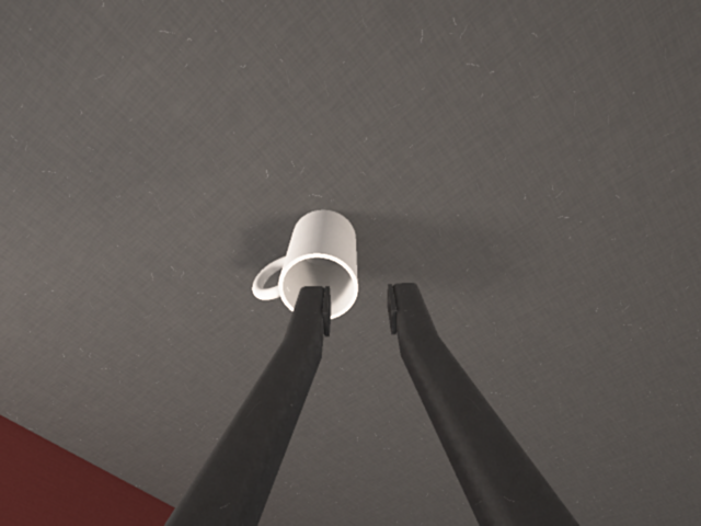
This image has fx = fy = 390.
How far does the mug seen at 315,242 lie from the point of view of this shot? Roughly is fine.
13 inches
Tell me the distance between the camera and the spot at pixel 666,332. Roughly is fine.
19 inches
Does the spot at pixel 32,152 appear deeper in the image than the spot at pixel 141,305?
nope
what depth is the spot at pixel 380,182 at
Roughly is fine.
15 inches
Say the depth of the spot at pixel 211,66. Roughly is fine.
13 inches
